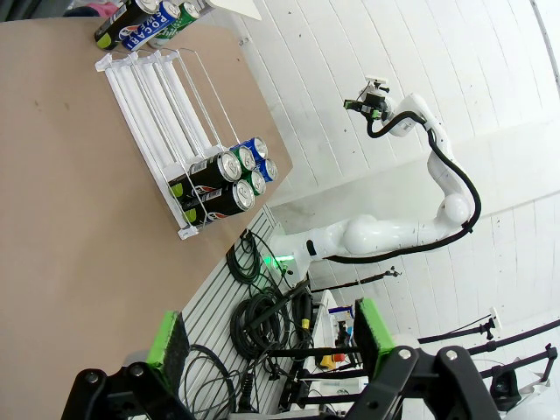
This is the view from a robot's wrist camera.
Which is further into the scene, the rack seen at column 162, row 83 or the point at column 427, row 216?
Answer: The point at column 427, row 216.
